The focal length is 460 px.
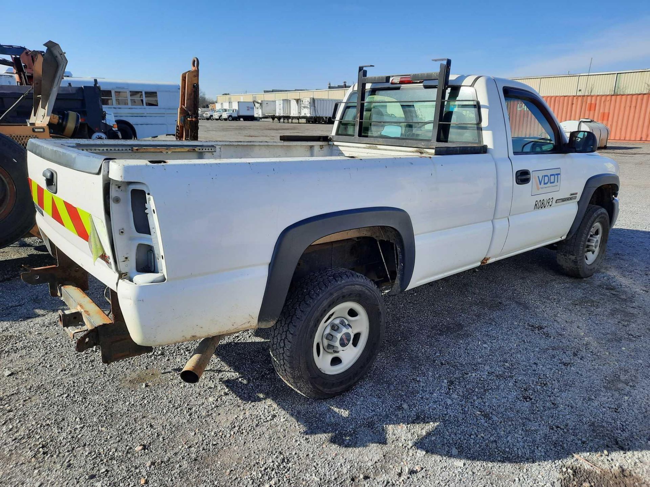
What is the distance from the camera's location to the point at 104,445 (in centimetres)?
244

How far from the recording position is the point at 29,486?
2.17 m

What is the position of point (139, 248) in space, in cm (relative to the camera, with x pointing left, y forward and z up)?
(88, 218, -2)

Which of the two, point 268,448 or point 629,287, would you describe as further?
point 629,287

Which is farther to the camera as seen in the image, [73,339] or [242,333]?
[242,333]

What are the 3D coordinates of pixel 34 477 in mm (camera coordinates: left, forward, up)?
(1409, 2223, -1135)

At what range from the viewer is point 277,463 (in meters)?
2.38

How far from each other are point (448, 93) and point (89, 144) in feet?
9.63

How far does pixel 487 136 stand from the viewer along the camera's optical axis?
3.72 metres

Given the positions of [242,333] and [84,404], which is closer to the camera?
[84,404]

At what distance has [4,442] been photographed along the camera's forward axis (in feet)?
8.00

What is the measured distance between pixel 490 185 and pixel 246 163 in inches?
82.2

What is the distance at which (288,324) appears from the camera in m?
2.59

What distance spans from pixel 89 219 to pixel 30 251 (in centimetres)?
404

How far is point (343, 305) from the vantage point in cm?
280

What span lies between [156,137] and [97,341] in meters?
20.9

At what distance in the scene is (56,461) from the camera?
7.63ft

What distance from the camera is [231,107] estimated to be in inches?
2517

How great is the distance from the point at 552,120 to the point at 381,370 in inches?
115

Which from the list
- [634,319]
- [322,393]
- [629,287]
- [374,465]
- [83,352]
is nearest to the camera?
[374,465]

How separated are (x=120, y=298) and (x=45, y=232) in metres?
1.53

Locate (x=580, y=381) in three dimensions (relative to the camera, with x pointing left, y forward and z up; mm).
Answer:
(-1755, 3154, -949)

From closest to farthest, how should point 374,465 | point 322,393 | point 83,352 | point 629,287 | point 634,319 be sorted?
point 374,465, point 322,393, point 83,352, point 634,319, point 629,287
